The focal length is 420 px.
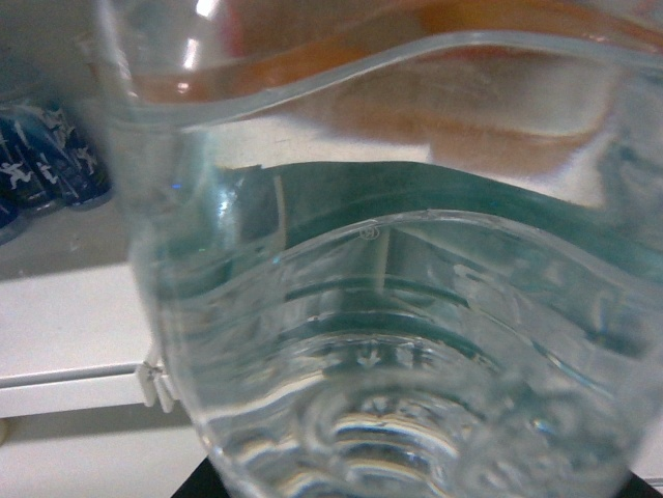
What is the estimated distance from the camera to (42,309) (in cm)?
40.2

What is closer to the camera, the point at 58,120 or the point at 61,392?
the point at 61,392

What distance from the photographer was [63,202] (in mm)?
568

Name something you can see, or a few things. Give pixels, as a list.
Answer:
- clear ribbed water bottle (394, 342)

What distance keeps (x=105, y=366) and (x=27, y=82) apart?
0.350 meters

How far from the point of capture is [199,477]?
0.085 meters

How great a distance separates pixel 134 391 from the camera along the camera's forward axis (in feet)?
1.069

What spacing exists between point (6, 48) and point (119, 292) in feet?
0.993

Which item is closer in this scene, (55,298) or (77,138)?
(55,298)

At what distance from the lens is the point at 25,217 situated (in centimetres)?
54.6

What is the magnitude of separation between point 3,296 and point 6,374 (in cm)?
13.8

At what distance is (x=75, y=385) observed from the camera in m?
0.329

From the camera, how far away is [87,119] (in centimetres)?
53.0

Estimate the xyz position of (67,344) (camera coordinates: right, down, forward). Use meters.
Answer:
(-0.233, 0.071, 0.353)

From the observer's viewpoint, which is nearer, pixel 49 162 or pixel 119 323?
pixel 119 323

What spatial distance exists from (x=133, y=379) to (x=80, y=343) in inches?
2.84

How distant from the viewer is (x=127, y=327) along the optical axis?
14.03 inches

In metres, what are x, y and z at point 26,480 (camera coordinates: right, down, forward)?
(-0.452, 0.315, 0.597)
